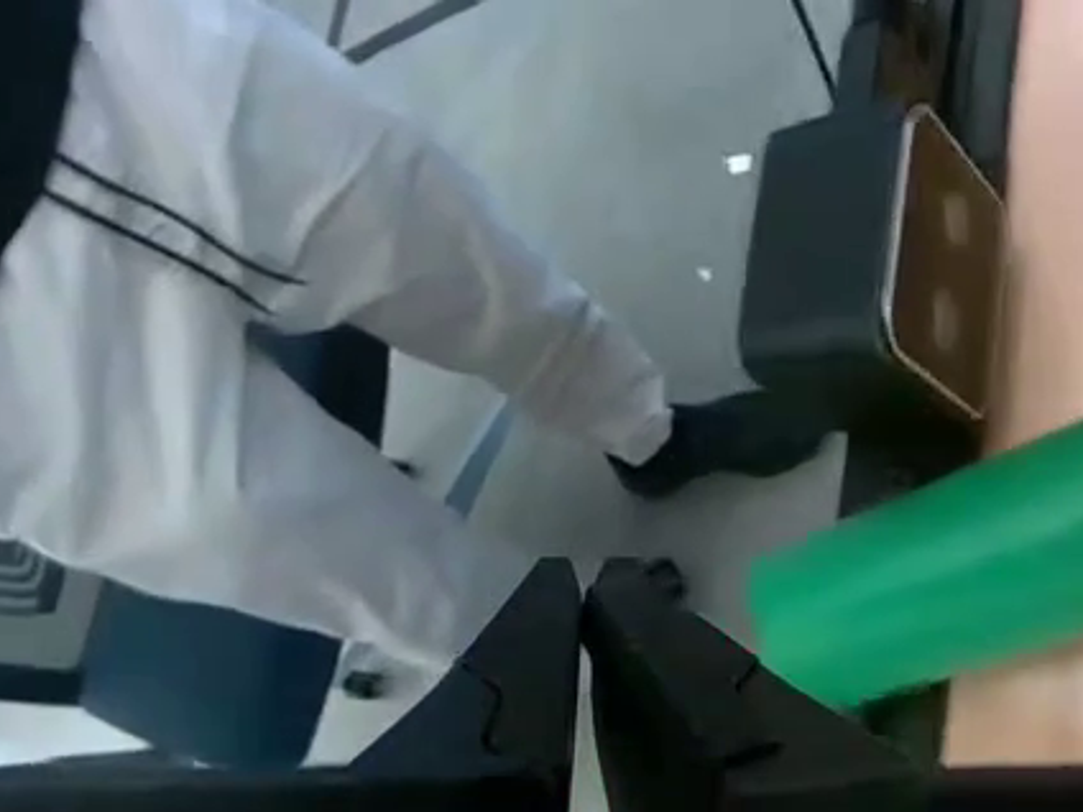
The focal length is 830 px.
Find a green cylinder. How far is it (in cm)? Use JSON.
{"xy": [1017, 557], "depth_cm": 12.1}
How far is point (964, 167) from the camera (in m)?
0.141
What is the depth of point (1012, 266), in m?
0.161
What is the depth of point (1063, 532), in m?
0.118
